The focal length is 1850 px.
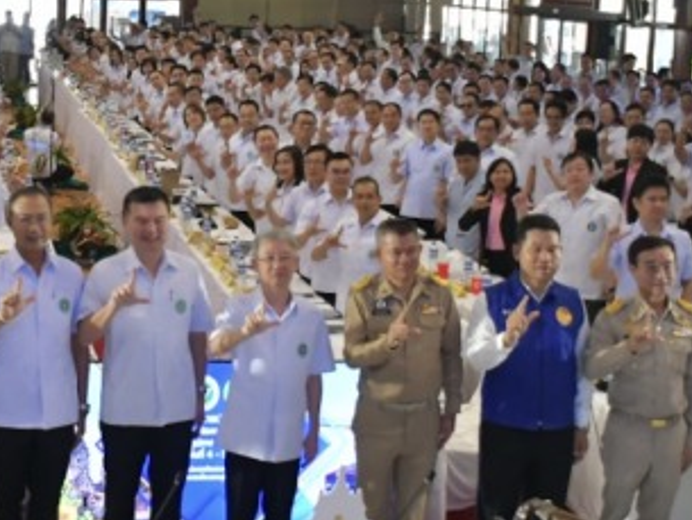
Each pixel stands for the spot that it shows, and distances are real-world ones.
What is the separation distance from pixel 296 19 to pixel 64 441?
110 ft

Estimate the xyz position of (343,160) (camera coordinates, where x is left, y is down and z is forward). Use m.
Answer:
(0.01, -0.58, 10.71)

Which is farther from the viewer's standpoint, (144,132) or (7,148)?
(144,132)

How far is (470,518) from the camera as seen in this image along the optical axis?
888 centimetres

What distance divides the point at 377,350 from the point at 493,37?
27.4m

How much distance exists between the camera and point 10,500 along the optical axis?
6.96 meters

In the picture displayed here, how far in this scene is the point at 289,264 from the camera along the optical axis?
270 inches

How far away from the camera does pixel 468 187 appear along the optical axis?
13.3 m

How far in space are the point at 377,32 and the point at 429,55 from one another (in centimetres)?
932

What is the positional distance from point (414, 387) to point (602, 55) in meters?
21.1

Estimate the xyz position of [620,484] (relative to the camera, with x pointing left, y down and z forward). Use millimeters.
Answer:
(-1055, 862, 7107)

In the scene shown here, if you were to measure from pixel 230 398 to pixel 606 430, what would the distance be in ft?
4.76

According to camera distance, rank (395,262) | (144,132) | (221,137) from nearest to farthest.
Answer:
(395,262) < (221,137) < (144,132)

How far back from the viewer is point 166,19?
3866cm

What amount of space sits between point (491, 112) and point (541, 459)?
25.2 ft

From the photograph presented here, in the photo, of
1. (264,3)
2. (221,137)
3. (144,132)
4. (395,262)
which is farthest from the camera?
(264,3)

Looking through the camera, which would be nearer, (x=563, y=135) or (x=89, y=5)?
(x=563, y=135)

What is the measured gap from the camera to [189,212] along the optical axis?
501 inches

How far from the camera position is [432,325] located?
6.89 m

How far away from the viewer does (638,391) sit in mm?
6988

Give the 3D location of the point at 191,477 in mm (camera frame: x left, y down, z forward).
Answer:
(629, 888, 7594)

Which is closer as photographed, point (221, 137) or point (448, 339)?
point (448, 339)

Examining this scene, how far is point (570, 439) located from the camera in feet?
23.2
